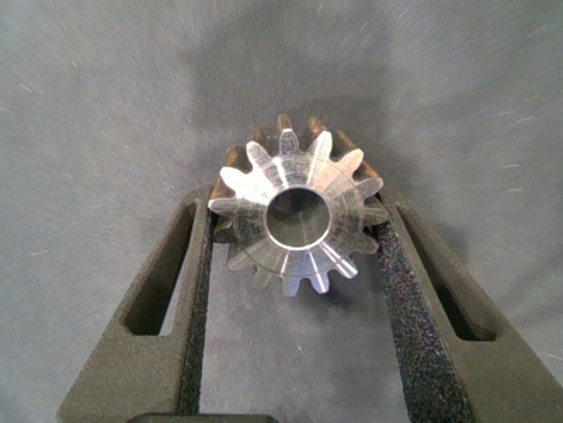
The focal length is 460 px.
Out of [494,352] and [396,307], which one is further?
[396,307]

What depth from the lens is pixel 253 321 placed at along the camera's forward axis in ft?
0.527

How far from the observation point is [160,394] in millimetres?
65

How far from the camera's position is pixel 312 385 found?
0.556 feet

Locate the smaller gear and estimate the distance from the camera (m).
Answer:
[294,221], 0.113 m

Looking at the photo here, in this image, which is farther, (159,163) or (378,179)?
(159,163)

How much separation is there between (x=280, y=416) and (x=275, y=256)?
0.092m

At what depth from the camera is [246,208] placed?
0.109 meters

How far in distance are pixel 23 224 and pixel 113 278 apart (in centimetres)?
3.5

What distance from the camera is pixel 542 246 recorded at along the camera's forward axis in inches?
6.09

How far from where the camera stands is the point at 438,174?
0.146 meters

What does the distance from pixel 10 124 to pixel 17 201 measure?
0.083 ft

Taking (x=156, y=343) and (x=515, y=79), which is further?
(x=515, y=79)

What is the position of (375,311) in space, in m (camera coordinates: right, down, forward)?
(0.032, 0.035, 0.160)

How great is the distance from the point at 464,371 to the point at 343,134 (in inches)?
3.00

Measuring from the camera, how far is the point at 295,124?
5.52 inches

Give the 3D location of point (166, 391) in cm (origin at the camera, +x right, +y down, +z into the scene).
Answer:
(-1.7, 2.6, 6.5)

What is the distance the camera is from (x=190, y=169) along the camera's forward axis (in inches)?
5.65
